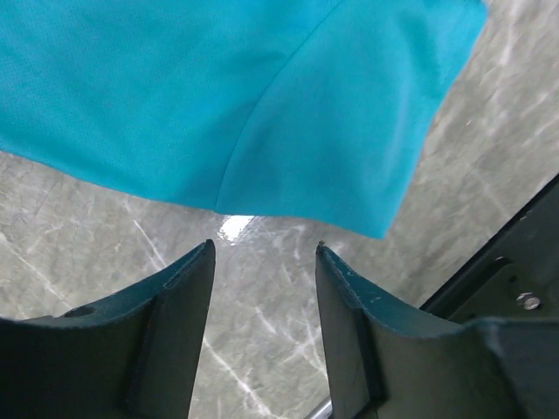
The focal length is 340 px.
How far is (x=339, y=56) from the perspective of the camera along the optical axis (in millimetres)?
183

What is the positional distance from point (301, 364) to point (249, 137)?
177 mm

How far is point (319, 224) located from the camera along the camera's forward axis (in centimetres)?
22.4

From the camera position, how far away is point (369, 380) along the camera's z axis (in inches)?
2.49

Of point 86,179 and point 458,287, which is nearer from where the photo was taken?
point 86,179

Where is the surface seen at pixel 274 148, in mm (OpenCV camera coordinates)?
(-2, -37, 199)

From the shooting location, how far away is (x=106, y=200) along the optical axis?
19.9 centimetres

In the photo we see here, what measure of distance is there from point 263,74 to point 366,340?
160mm

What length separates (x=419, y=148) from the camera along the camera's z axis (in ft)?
0.693

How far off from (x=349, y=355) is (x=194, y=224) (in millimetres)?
151

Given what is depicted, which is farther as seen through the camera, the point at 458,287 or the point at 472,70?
the point at 458,287

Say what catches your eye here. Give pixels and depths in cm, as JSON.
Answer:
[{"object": "sleeve", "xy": [219, 87], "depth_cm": 18.6}]

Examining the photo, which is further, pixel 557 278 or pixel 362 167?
pixel 557 278

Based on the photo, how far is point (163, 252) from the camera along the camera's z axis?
0.706 ft

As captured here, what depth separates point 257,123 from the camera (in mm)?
193

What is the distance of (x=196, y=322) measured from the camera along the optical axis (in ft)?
0.384

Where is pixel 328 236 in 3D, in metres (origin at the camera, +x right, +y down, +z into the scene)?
(0.034, 0.016, 0.228)

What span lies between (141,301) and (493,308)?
268 millimetres
